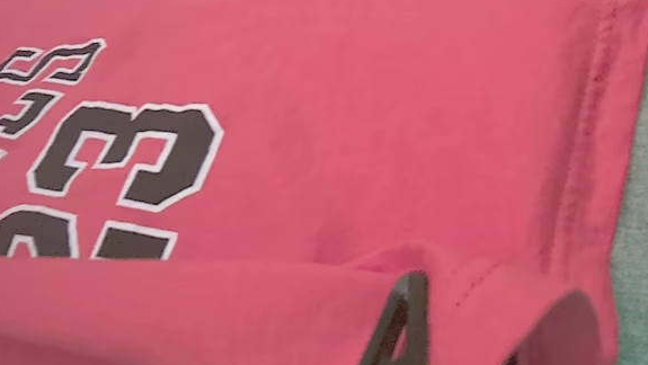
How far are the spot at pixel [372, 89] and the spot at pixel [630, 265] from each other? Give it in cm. approx. 9.9 cm
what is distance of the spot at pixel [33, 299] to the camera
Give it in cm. approx. 16.3 cm
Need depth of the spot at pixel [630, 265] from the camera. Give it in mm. approx. 130 mm
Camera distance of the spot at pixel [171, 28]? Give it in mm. approx. 255 mm
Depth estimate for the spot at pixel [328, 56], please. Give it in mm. approx. 206 mm
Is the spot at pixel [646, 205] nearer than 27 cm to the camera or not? yes
